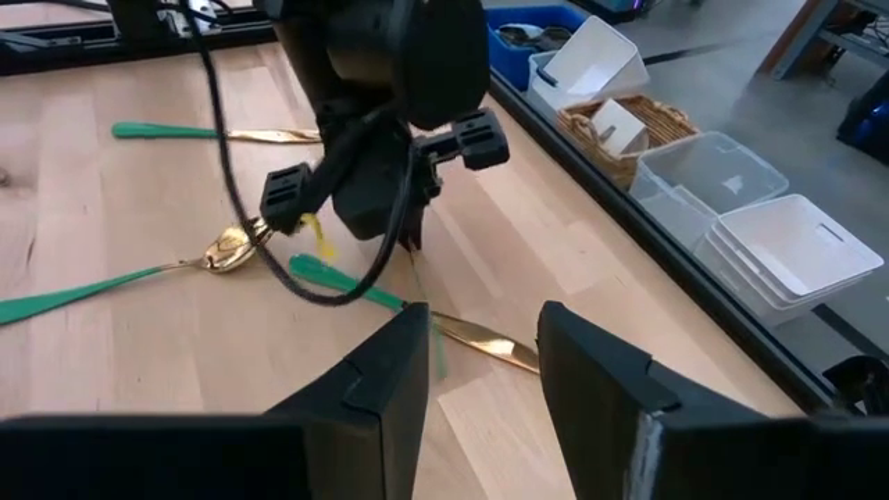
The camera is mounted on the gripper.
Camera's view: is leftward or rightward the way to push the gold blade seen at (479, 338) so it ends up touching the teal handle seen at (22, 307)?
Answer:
Leftward
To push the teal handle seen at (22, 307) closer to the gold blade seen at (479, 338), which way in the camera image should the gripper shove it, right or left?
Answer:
Right
